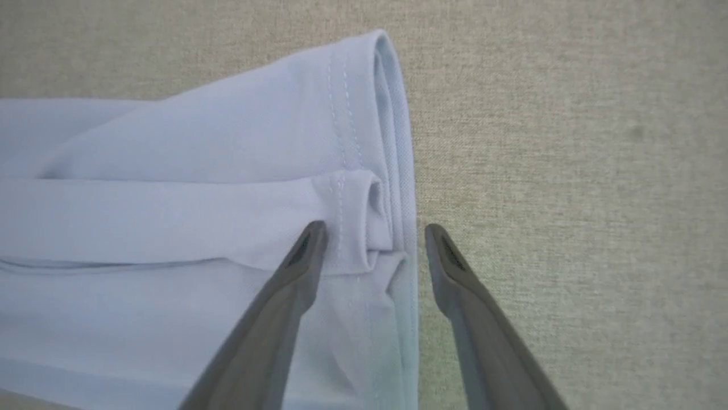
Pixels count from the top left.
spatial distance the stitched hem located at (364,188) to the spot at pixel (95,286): 5 inches
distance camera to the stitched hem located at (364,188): 4 inches
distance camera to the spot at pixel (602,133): 4 inches
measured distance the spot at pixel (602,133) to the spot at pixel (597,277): 2 inches
